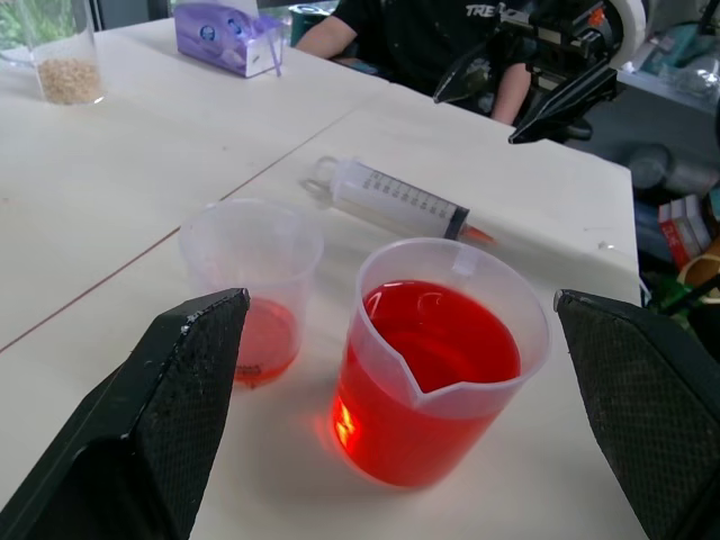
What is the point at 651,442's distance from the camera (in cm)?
6.8

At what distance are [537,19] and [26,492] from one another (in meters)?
0.328

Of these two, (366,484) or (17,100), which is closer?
(366,484)

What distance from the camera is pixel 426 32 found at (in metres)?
0.956

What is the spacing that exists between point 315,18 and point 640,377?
1.323m

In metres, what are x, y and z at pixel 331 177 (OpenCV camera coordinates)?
(-0.031, -0.103, 0.479)

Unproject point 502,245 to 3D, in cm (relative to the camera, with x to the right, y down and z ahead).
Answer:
(14.3, -2.7, 44.6)

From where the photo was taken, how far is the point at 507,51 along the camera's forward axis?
304mm

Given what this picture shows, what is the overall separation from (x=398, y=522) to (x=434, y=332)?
10.1 centimetres

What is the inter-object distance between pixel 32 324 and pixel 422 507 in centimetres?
25.8

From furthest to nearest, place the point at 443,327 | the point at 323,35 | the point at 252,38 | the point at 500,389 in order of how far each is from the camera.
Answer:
the point at 323,35, the point at 252,38, the point at 443,327, the point at 500,389

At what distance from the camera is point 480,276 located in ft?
0.803

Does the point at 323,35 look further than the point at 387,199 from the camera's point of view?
Yes

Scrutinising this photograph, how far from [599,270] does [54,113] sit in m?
0.605

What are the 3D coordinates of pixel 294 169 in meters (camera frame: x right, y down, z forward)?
(-0.071, -0.111, 0.478)

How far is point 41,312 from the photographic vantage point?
0.280m

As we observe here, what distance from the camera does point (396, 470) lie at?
9.00 inches

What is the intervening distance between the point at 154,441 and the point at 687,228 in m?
1.459

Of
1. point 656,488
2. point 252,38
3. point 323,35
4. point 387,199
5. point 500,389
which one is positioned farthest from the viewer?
point 323,35

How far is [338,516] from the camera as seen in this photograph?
0.731 ft

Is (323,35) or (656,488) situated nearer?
(656,488)

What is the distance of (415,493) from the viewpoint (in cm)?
23.9

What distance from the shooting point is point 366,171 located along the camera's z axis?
16.95 inches
